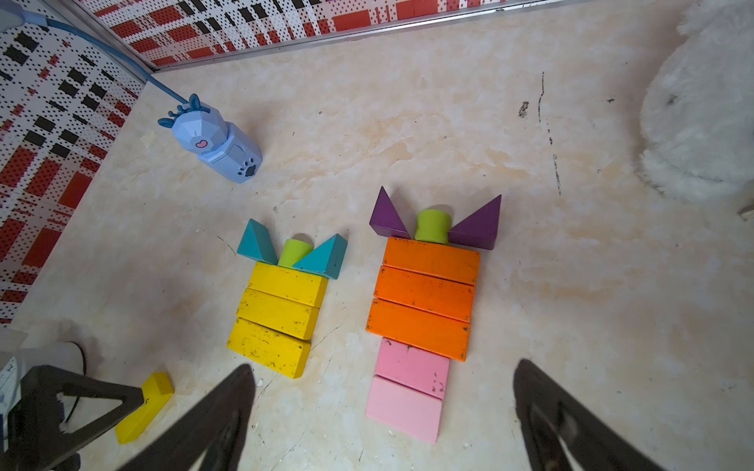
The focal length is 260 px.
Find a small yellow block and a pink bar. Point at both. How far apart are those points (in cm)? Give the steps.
Small yellow block: pixel (273, 349), depth ~ 26.3 cm
Pink bar: pixel (399, 406), depth ~ 21.5 cm
Offset across the image ~ 12.4 cm
Depth offset = 26.3 - 21.5 = 4.8 cm
Distance = sqrt(offset across the image**2 + depth offset**2) = sqrt(12.4**2 + 4.8**2) = 13.3 cm
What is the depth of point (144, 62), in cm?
60.8
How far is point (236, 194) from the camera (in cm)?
37.4
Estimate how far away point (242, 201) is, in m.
0.366
